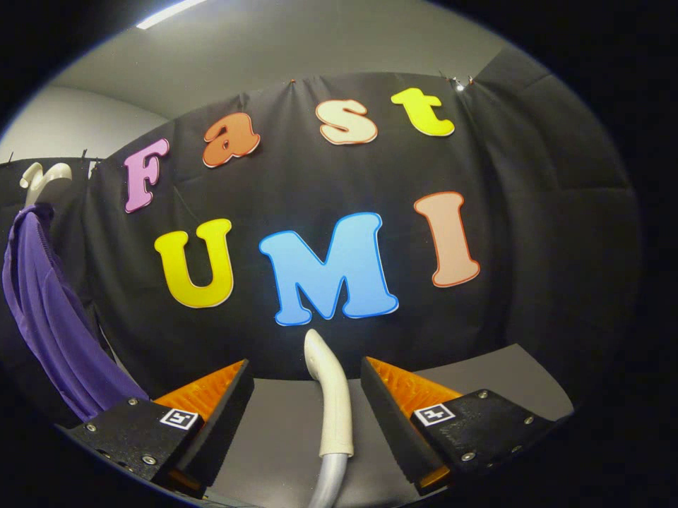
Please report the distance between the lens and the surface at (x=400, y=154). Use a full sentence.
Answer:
Judging by eye, the surface at (x=400, y=154) is 54.7cm from the camera.
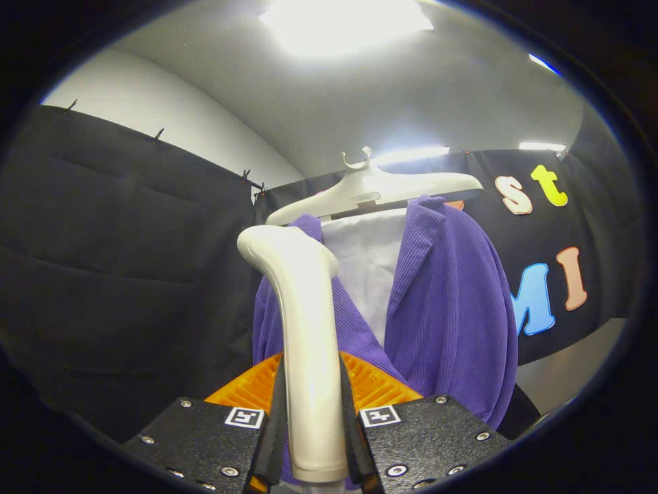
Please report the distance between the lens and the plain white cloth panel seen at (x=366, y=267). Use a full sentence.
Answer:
Judging by eye, the plain white cloth panel seen at (x=366, y=267) is 29.1cm from the camera.
